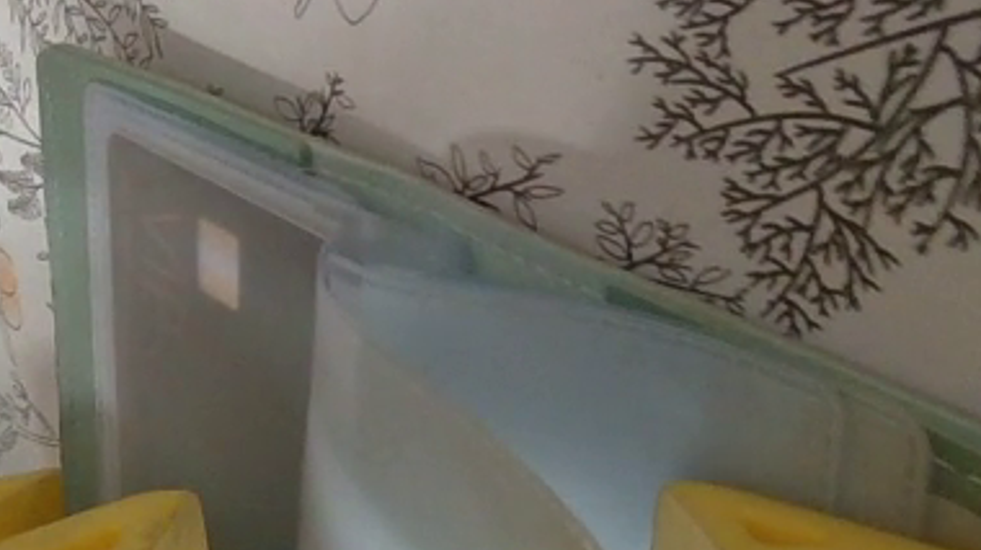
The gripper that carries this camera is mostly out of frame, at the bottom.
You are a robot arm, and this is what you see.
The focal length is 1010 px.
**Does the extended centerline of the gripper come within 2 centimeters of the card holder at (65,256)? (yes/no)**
No

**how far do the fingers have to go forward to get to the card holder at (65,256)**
7.4 centimeters

